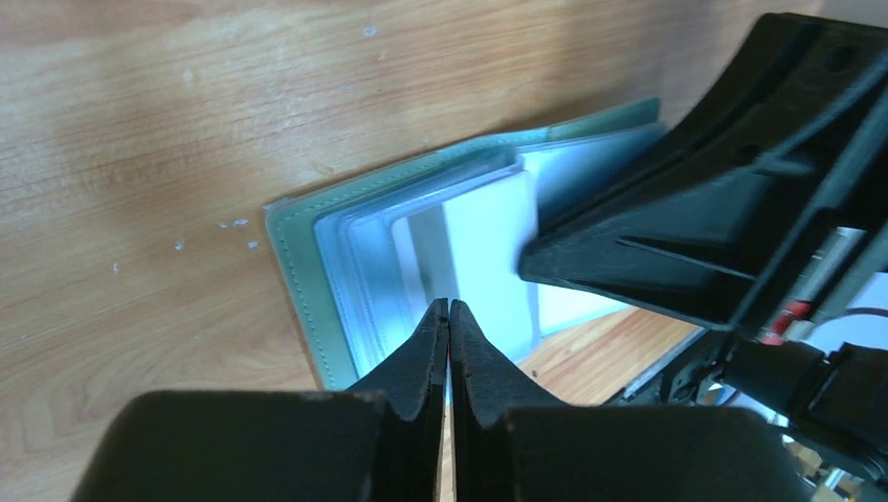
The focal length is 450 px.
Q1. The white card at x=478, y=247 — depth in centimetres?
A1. 15.9 centimeters.

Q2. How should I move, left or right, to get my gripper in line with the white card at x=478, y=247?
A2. Right.

